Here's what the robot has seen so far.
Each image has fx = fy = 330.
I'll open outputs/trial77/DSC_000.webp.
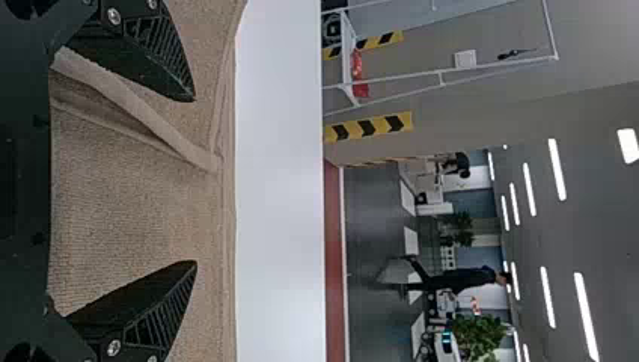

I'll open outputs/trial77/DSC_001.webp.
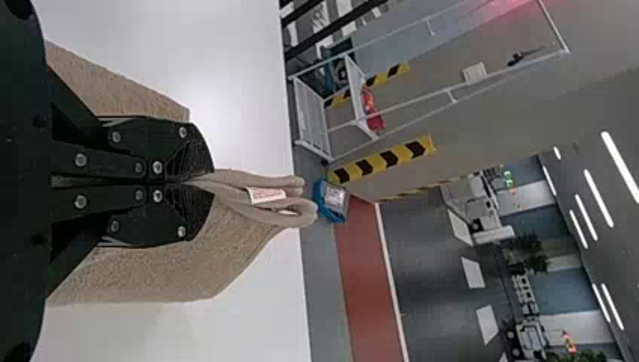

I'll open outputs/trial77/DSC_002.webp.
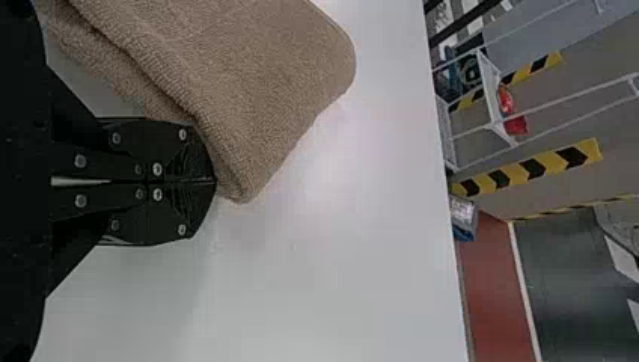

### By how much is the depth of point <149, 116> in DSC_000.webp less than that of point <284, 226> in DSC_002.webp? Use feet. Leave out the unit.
0.1

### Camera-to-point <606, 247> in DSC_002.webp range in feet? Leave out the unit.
15.9

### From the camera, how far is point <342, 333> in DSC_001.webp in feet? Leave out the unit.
6.8

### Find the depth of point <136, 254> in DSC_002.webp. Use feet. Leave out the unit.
0.6

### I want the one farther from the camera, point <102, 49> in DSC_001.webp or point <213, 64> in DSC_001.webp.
point <213, 64> in DSC_001.webp

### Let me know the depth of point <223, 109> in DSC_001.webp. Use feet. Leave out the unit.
1.6

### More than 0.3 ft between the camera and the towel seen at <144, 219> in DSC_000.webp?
yep

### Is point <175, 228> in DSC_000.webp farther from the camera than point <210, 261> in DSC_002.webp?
yep

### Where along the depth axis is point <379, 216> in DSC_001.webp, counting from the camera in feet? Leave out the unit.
10.5

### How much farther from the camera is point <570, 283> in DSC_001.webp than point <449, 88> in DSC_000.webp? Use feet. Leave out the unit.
28.0

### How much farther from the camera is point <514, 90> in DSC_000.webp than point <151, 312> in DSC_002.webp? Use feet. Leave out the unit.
5.6

